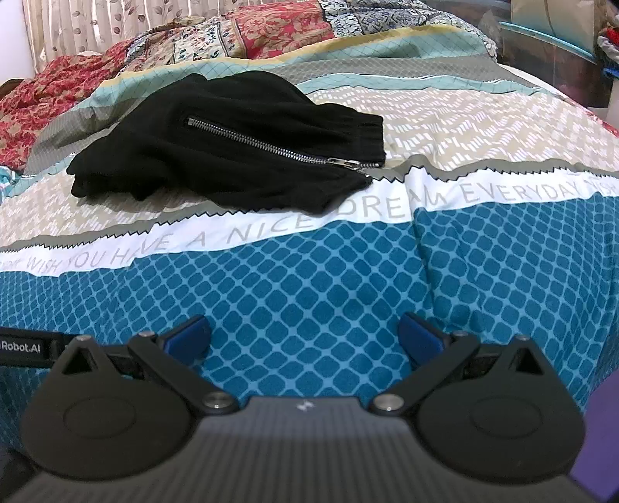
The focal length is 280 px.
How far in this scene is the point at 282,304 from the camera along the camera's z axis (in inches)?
5.75

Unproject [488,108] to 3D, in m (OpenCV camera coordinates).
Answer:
(0.258, -0.199, 0.314)

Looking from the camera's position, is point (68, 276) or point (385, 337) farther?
point (68, 276)

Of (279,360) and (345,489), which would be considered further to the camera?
(279,360)

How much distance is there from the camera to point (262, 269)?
0.539 feet

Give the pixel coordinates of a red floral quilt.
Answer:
(58,89)

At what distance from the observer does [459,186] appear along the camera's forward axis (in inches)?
7.49

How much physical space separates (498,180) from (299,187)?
160mm

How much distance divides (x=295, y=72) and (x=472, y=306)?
532mm

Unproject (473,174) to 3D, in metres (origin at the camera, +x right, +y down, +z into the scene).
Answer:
(0.135, -0.060, 0.200)

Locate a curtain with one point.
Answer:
(115, 23)

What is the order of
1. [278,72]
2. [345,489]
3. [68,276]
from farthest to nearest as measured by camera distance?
[278,72] → [68,276] → [345,489]

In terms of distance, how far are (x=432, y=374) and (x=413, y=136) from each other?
24.5cm

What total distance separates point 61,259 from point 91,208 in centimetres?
8.4

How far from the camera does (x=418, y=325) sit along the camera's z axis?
0.105 metres

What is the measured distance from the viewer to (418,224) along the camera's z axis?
165mm

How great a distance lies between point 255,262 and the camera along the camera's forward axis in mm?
169

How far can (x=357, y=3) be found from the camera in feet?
1.899

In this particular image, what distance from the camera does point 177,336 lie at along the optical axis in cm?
9.9
